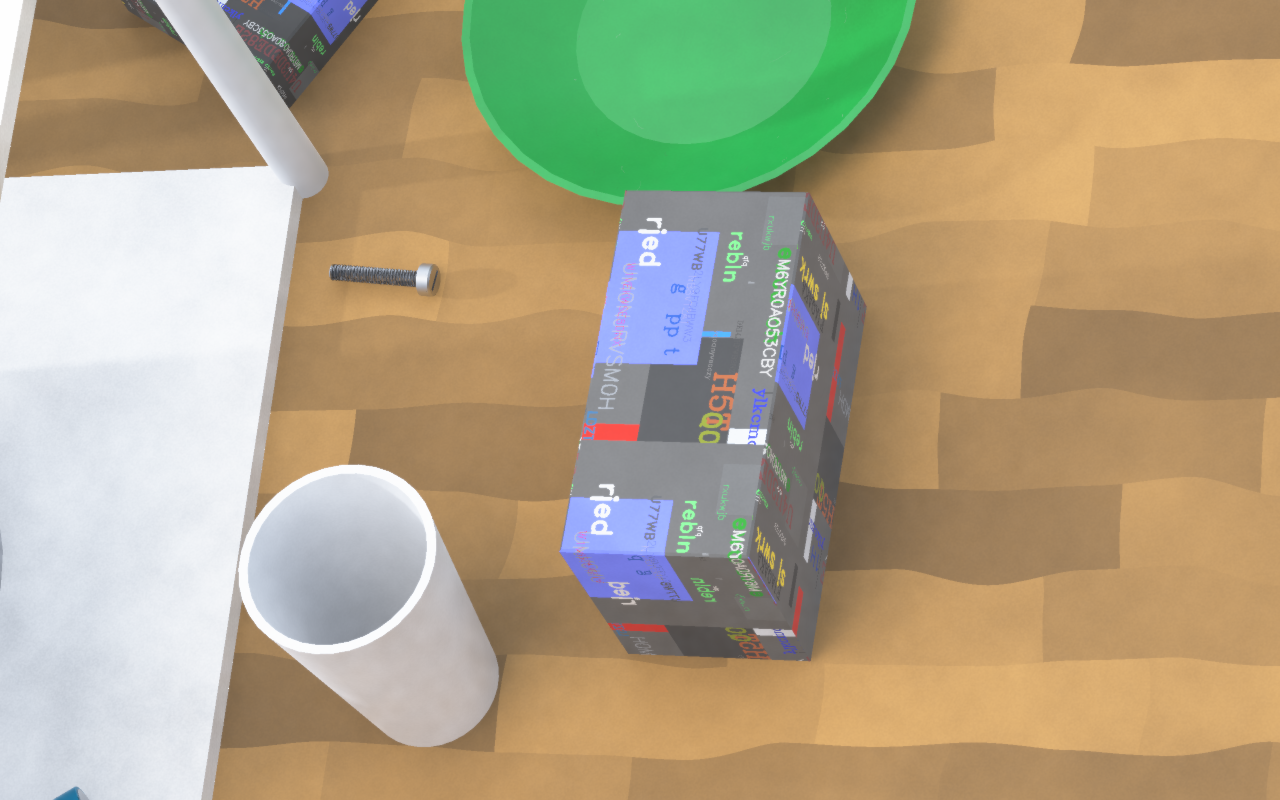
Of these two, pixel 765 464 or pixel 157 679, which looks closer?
pixel 765 464

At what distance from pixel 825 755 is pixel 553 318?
0.648 ft

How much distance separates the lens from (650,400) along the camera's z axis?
1619 millimetres

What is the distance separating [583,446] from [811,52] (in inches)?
8.17

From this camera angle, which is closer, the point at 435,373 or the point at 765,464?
the point at 765,464

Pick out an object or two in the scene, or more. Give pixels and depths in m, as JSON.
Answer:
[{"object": "bolt", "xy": [390, 276], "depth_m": 1.756}]

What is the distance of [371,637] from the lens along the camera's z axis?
1.588 meters

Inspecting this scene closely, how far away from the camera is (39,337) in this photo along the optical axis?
5.852ft

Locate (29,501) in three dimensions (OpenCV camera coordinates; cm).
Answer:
(-21.1, 3.5, 175.4)

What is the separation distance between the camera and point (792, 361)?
5.332 ft

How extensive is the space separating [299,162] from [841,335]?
21.7 cm

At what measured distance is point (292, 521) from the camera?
1.628 metres

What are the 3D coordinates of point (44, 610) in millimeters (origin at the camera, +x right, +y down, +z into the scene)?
(-204, 72, 1732)

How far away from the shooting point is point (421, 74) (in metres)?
1.801

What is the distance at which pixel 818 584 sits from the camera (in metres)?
1.660

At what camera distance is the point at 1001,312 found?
66.67 inches

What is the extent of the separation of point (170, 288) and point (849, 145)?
245 millimetres
